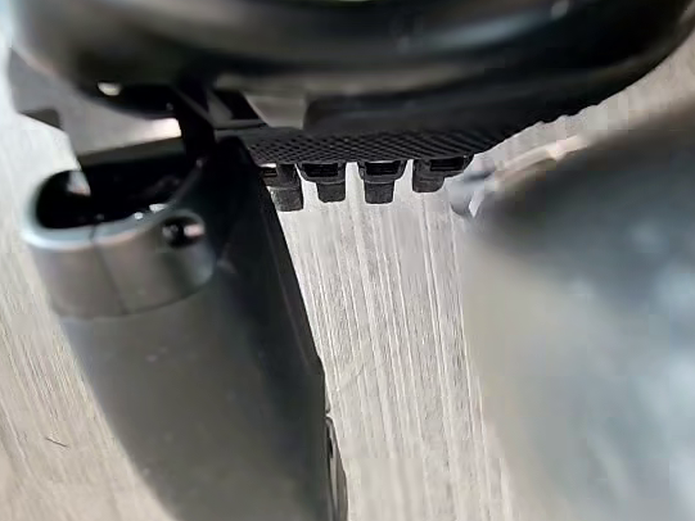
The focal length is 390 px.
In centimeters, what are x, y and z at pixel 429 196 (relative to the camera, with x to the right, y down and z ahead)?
(13.8, -10.6, 65.3)

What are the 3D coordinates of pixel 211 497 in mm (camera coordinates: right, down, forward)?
(-22, 38, 61)

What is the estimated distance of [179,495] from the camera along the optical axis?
59 millimetres

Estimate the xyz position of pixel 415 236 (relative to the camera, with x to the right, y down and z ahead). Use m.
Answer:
(0.118, -0.040, 0.671)

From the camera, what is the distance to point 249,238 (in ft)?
0.183

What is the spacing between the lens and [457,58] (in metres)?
0.050

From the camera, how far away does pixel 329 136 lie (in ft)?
0.224

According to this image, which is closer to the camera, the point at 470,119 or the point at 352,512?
the point at 470,119

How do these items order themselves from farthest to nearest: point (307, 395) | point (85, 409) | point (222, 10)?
point (85, 409) → point (307, 395) → point (222, 10)

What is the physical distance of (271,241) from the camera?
6.1cm

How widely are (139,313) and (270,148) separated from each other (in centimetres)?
3.9

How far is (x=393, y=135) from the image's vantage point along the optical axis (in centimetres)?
7.0

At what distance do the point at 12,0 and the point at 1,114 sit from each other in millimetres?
1185

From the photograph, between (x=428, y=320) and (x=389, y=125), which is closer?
(x=389, y=125)

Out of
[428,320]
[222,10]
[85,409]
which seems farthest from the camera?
[85,409]

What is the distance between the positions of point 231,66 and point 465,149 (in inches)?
1.78

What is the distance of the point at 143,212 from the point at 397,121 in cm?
3.9

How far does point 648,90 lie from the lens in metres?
0.552

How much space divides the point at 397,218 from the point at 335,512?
2.018ft

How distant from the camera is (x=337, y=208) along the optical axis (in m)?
0.704

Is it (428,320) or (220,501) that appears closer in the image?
(220,501)

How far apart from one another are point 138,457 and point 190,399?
0.041 ft

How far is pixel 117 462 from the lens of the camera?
0.996 metres
